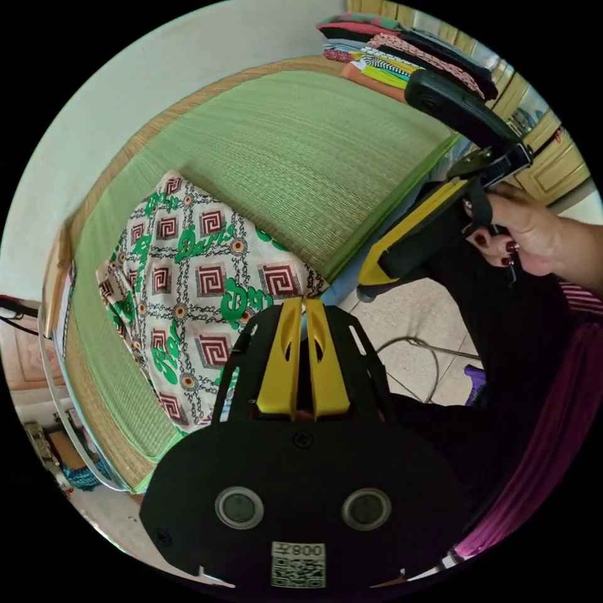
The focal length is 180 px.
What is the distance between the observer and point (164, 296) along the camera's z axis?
0.25 metres

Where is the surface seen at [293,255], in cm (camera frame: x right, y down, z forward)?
(-1.7, -7.5, 25.3)

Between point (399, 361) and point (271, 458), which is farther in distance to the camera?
point (399, 361)

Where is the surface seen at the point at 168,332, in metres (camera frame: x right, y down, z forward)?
(-0.233, 0.044, 0.246)

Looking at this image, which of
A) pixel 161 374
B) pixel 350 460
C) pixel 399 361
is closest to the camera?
pixel 350 460

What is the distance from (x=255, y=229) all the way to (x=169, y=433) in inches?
17.09

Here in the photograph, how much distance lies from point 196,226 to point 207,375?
26.4cm

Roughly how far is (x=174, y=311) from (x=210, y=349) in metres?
0.10

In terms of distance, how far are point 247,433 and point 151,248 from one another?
1.289 feet

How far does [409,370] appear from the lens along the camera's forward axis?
0.94 metres

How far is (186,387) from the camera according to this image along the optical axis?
0.783 ft

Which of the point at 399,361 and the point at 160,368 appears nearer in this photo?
the point at 160,368

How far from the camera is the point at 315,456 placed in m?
0.04

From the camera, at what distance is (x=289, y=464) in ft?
0.13

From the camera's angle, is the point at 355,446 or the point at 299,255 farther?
the point at 299,255

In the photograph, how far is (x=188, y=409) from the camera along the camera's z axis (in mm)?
235

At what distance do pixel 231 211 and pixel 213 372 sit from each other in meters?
0.27

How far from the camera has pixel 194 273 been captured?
0.26 meters

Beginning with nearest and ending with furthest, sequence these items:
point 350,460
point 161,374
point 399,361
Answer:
point 350,460
point 161,374
point 399,361

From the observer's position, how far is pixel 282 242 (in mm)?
267

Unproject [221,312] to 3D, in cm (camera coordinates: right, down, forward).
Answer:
(-12.8, 0.9, 25.4)

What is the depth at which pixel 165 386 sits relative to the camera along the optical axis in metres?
0.23

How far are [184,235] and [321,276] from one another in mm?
270
